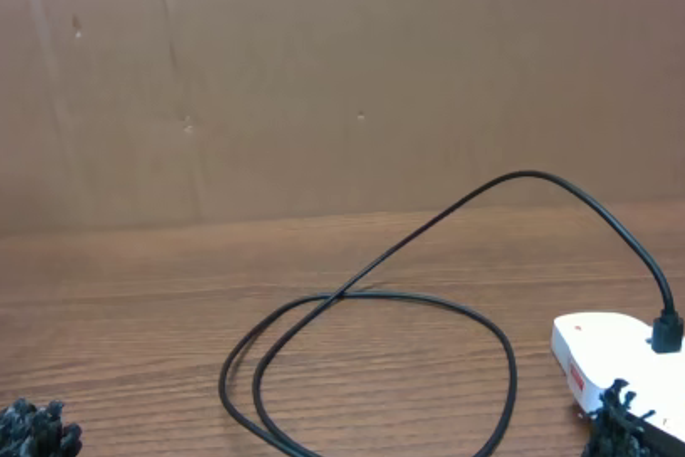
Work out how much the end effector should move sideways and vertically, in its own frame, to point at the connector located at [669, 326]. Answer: 18.2 centimetres to the right, 9.4 centimetres down
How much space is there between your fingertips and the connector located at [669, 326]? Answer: 26.8 centimetres
